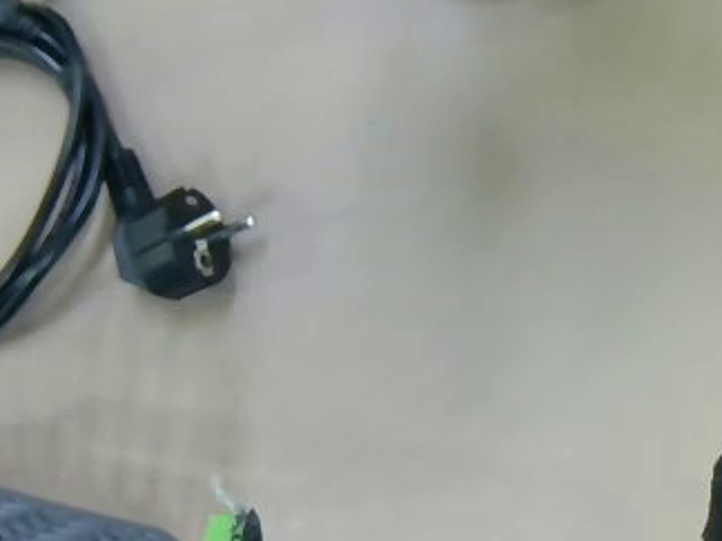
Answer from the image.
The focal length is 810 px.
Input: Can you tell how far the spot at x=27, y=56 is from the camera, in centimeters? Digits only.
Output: 31.5
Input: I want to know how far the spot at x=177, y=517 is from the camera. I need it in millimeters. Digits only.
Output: 310
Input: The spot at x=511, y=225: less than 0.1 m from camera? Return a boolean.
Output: false
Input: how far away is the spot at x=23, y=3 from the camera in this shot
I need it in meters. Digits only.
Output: 0.315
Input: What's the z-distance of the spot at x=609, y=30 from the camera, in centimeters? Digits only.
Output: 29.1
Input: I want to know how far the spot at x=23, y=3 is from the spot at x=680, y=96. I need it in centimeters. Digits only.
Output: 27.3
